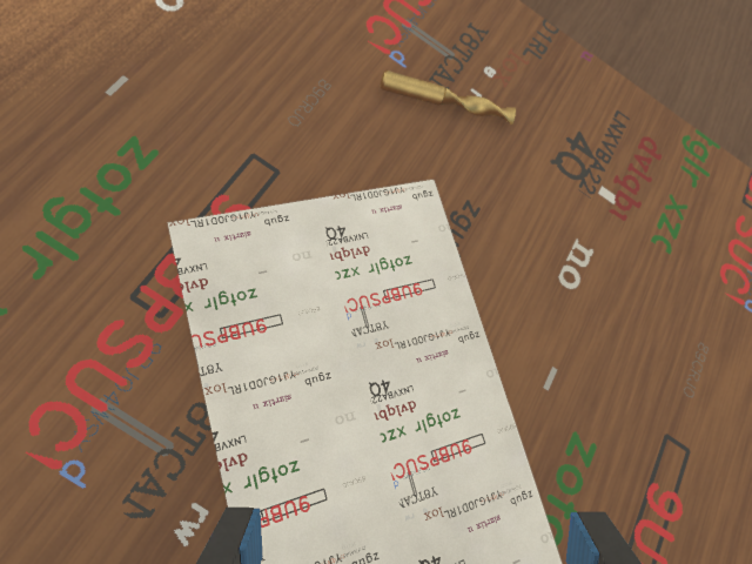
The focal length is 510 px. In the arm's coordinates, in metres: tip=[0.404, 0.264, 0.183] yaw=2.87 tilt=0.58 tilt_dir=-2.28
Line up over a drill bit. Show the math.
Drill bit: pixel (442, 95)
Where the gripper would land: (354, 498)
Error right in the image ≈ 0.059 m
Error up in the image ≈ 0.249 m
Image right, in the arm's axes = (cos(yaw), sin(yaw)) = (cos(2.87), sin(2.87)) = (-0.963, 0.268)
Image up, in the arm's axes = (-sin(yaw), cos(yaw)) = (-0.268, -0.963)
Move = error right × image right + error up × image up = 0.059 × (-0.963, 0.268) + 0.249 × (-0.268, -0.963) = (-0.124, -0.224) m
Target = tip + move = (0.404, 0.264) + (-0.124, -0.224) = (0.280, 0.040) m
Distance to move = √((-0.124)² + (-0.224)²) = 0.256 m
Lined up already (within 0.02 m)? 0.256 ≥ 0.02, so no
